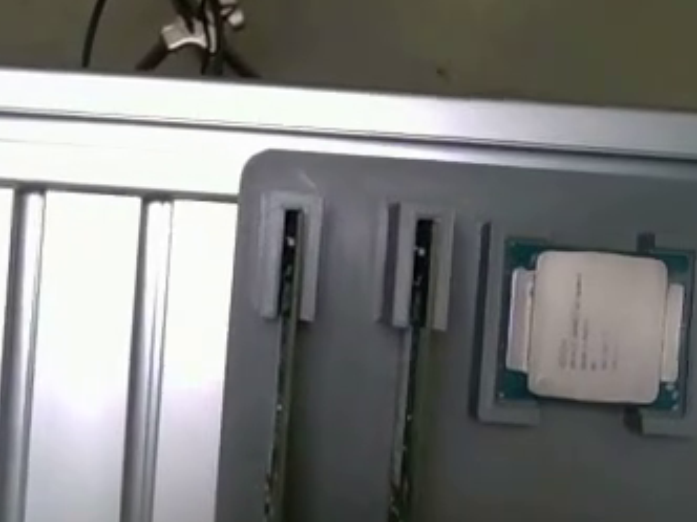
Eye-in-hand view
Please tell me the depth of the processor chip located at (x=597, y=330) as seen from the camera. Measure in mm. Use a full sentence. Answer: In this image, the depth of the processor chip located at (x=597, y=330) is roughly 240 mm.
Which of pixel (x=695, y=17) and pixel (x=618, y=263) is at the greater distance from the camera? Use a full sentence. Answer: Of pixel (x=695, y=17) and pixel (x=618, y=263), the one farther from the camera is pixel (x=695, y=17).
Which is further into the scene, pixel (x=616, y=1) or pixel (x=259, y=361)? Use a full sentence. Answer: Looking at pixel (x=616, y=1) and pixel (x=259, y=361), the one further back is pixel (x=616, y=1).
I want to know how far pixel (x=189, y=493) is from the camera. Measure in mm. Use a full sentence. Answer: The camera sees pixel (x=189, y=493) at a depth of 250 mm.
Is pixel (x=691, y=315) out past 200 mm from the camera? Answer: yes
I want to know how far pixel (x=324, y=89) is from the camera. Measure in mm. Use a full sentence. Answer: The estimated depth of pixel (x=324, y=89) from the camera is 258 mm.
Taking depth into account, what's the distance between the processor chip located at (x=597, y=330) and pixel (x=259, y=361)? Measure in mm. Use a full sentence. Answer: The straight-line distance between the processor chip located at (x=597, y=330) and pixel (x=259, y=361) is 97 mm.
